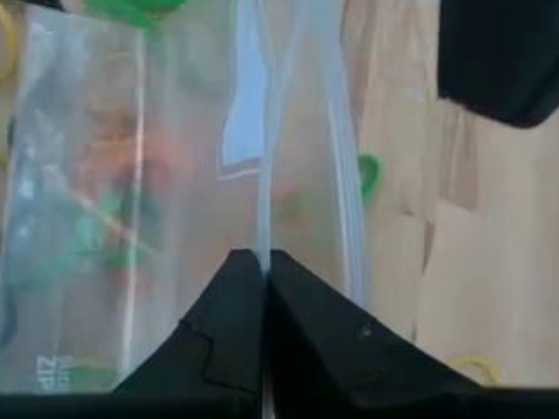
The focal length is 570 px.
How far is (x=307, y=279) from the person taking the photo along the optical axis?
9.2 centimetres

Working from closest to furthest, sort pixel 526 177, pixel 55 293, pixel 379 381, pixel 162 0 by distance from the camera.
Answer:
1. pixel 379 381
2. pixel 55 293
3. pixel 162 0
4. pixel 526 177

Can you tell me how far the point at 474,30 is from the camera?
0.07 meters

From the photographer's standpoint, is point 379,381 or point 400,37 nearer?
point 379,381

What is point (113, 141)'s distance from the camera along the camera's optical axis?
0.21 m

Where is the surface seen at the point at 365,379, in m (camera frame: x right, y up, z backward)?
(0.009, -0.018, -0.064)

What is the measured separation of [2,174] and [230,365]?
0.16m

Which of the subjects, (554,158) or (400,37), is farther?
(554,158)

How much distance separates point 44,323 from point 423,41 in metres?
0.23

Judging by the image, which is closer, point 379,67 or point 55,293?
point 55,293

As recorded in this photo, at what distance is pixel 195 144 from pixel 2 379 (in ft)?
0.34

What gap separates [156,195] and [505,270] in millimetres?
170

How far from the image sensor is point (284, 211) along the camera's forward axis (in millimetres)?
226

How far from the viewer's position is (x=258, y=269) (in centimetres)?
9.5

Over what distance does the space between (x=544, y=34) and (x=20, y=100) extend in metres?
0.18

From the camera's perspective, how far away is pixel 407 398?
0.197ft

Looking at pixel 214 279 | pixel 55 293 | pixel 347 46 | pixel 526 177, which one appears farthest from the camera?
pixel 526 177

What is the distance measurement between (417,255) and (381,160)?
45 millimetres

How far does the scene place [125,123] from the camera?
0.695 ft

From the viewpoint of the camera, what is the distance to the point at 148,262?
201 millimetres

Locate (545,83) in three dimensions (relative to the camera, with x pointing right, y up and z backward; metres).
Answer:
(0.033, 0.016, -0.075)

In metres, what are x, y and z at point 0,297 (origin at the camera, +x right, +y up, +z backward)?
(-0.093, -0.029, -0.181)

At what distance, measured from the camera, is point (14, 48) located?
202 mm
